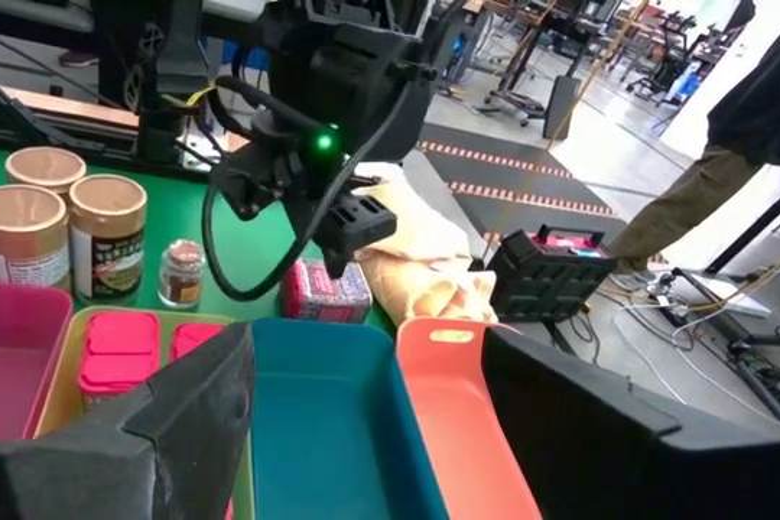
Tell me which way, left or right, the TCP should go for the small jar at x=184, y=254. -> Left
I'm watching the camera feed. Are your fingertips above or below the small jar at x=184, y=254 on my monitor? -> Below
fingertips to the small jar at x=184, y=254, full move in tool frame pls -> 14.4 cm to the left / 8.9 cm down / 31.0 cm forward
